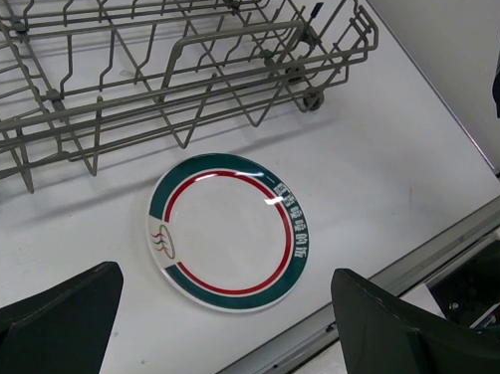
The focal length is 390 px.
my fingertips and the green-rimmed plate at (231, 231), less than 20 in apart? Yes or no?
yes

